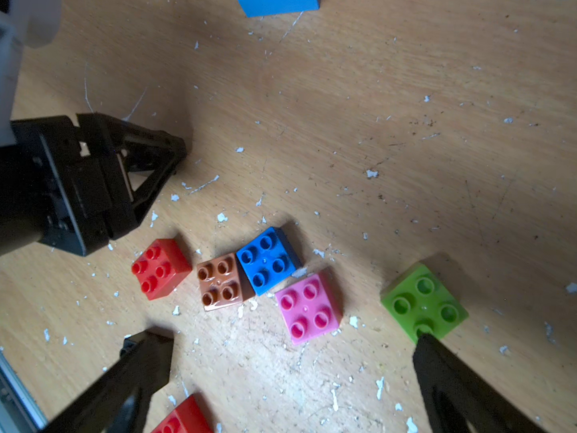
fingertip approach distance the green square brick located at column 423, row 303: 44 millimetres
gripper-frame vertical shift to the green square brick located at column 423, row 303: 24 millimetres down
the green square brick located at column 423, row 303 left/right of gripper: Right
